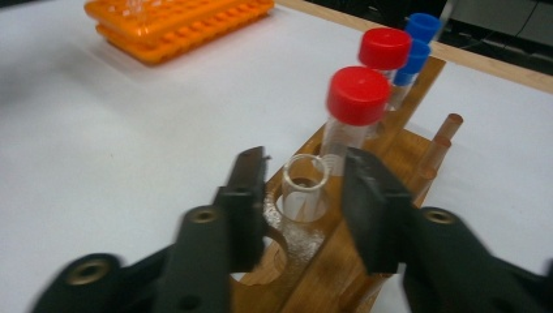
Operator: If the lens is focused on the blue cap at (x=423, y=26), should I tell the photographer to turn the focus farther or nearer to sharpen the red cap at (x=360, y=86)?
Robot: nearer
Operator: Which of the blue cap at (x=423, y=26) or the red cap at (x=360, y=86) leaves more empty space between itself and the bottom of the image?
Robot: the blue cap
